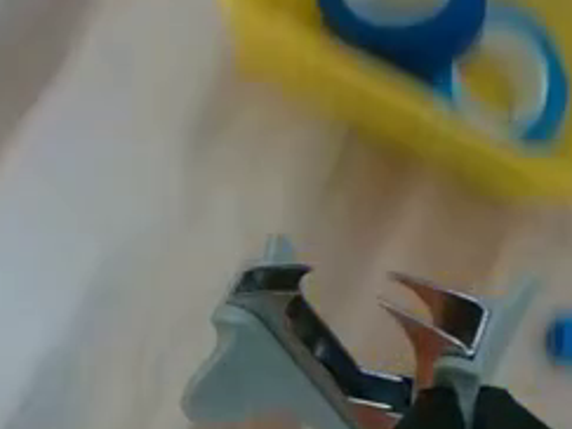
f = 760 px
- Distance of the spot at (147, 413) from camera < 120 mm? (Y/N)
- N
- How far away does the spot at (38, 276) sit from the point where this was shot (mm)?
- about 261 mm
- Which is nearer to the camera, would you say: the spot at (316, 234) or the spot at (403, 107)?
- the spot at (403, 107)
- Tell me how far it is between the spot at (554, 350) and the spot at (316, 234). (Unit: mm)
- about 104 mm
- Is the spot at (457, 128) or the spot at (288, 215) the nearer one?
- the spot at (457, 128)
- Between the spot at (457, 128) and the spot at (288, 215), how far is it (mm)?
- about 73 mm
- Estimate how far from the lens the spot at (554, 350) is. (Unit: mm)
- about 287 mm
